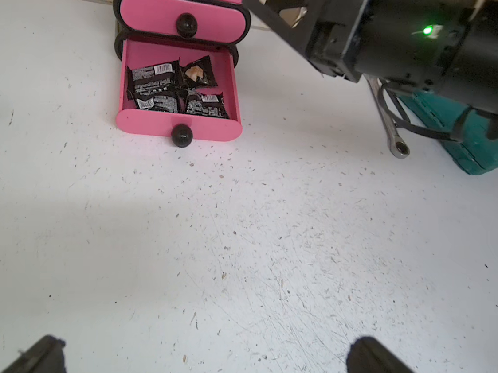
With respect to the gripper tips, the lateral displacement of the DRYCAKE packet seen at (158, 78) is 3 in to the left.
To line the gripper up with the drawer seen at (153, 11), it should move 3 in to the left and 4 in up.
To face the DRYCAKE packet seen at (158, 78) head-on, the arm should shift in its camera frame up.
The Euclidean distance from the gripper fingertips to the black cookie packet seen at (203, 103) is 15 in.
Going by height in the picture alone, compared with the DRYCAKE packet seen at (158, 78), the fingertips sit lower.
